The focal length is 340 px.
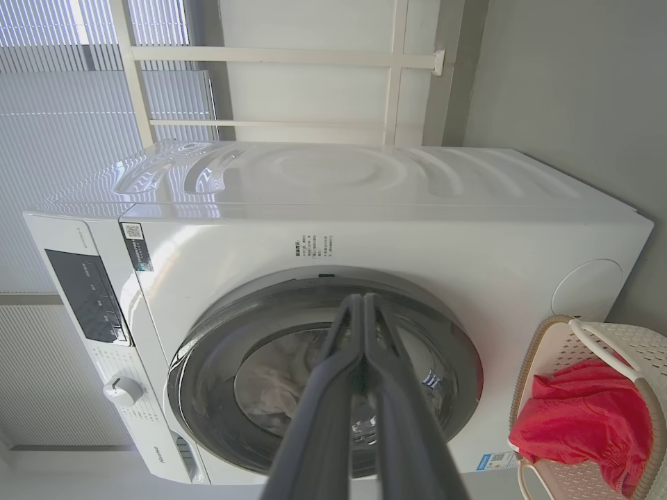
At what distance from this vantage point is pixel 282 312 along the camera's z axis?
1.334 ft

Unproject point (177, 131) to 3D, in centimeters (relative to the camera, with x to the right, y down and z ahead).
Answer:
(-48.3, -36.9, 107.2)

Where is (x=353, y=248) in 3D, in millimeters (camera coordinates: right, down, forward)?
(25, -2, 402)

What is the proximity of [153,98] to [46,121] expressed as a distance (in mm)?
346

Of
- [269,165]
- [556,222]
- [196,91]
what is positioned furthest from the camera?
[196,91]

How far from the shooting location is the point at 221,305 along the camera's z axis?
0.43 m

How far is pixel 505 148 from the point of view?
697 mm

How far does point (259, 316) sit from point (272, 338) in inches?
2.55

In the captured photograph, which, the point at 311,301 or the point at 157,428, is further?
the point at 157,428

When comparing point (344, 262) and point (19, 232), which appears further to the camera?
point (19, 232)

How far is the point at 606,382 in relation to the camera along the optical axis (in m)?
0.38

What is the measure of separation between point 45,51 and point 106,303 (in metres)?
0.97

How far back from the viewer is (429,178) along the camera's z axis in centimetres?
52.0

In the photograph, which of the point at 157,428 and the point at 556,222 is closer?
the point at 556,222

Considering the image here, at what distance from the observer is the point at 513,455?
2.093 feet

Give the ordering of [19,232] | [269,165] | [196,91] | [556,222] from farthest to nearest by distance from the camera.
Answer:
[19,232] > [196,91] > [269,165] > [556,222]

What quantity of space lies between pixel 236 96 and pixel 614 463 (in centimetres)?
115.4

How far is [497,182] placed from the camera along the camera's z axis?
50.6 cm

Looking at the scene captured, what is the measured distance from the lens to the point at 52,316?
136.3 cm

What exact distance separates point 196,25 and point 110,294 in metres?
0.85

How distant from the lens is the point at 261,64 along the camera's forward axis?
99.0 centimetres

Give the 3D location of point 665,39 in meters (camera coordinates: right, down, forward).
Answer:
(0.403, -0.257, 0.367)

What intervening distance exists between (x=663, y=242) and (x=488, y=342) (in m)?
0.25
